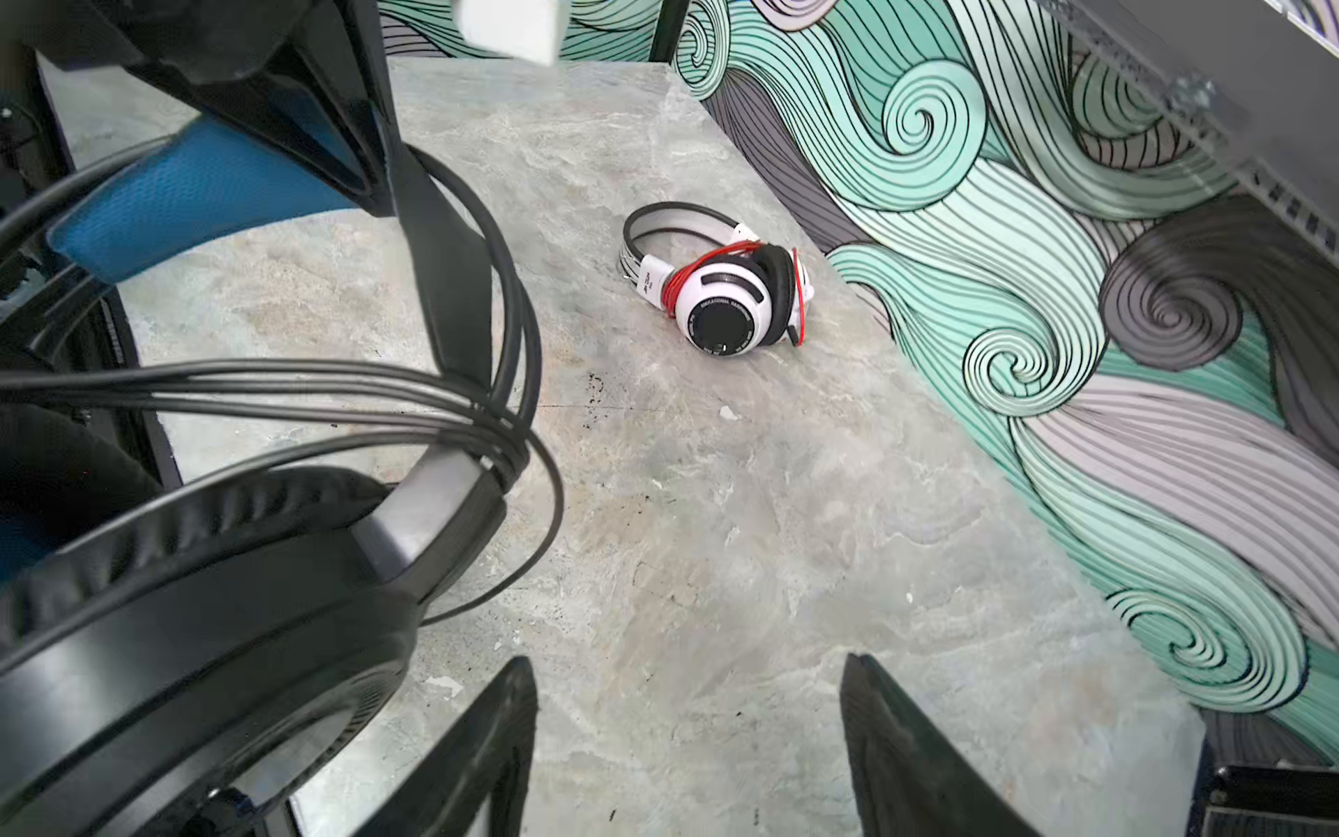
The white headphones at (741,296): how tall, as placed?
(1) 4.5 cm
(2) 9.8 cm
(2) 9.8 cm
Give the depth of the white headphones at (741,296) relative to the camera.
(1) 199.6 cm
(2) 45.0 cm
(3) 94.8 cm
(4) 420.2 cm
(2) 45.0 cm
